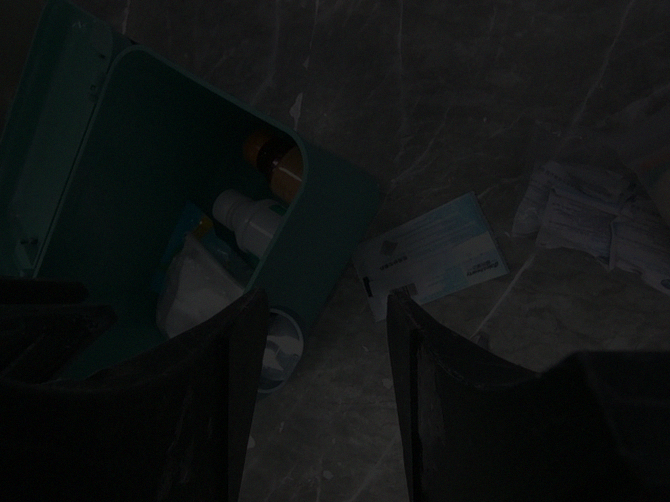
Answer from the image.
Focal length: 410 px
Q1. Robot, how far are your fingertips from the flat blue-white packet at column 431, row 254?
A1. 154 millimeters

